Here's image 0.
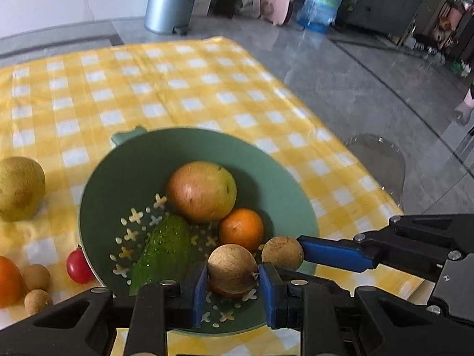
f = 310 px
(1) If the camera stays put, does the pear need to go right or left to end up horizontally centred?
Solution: Right.
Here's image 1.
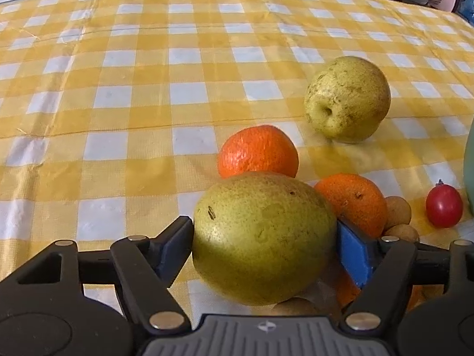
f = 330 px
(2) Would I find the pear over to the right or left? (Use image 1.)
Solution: Right.
